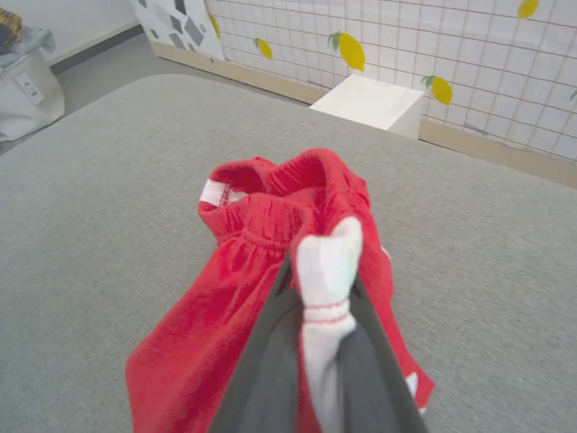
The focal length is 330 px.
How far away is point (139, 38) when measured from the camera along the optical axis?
5.364 feet

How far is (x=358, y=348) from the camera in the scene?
0.066 meters

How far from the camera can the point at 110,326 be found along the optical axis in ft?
0.805

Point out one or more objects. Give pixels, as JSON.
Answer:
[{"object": "red cloth", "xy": [253, 278]}]

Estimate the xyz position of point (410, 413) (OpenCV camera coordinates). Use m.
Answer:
(0.021, 0.034, 0.055)

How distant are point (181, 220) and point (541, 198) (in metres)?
0.303

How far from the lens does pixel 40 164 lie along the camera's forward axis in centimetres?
42.0

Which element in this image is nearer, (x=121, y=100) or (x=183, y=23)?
(x=121, y=100)

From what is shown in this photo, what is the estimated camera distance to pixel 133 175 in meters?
0.359

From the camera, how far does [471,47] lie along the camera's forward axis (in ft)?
1.965

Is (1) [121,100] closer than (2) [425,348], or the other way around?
(2) [425,348]

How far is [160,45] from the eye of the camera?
1.344 m

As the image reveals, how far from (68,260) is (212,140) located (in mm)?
183

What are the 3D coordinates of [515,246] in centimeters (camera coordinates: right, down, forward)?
(16.3, 2.2, 22.7)

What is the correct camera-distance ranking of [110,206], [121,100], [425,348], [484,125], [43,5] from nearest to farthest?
[425,348] < [110,206] < [121,100] < [484,125] < [43,5]

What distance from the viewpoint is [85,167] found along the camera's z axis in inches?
15.38

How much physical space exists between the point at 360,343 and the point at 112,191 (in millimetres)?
344

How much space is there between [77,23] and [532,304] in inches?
74.79
